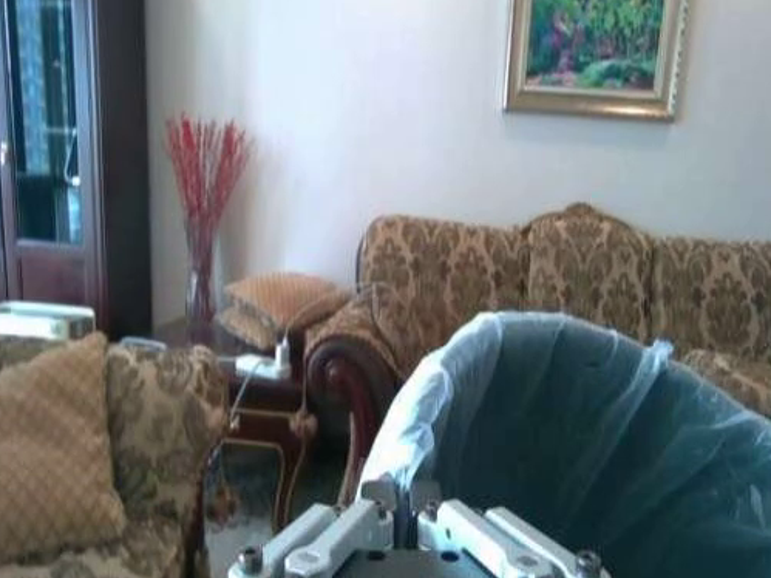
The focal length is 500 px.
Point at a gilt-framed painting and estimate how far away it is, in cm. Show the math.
Location: (597, 27)
Edges: (512, 25), (683, 35)
Size in pixels = √((683 - 512)² + (35 - 25)²) = 171 px
Real size ≈ 78.9 cm
Distance = focal length × real size / size in pixels = 500 × 78.9 / 171 = 230.7 cm
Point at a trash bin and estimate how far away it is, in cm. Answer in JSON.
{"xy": [543, 414], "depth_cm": 28.0}
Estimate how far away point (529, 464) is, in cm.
28.2
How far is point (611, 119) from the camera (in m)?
2.412
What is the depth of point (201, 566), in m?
1.296
